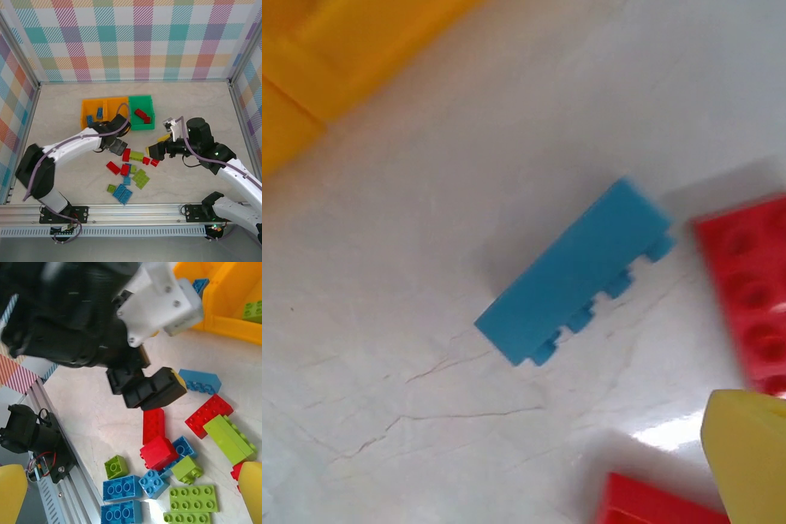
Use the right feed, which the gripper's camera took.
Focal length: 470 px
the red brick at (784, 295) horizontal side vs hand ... right
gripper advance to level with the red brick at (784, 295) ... 5 centimeters
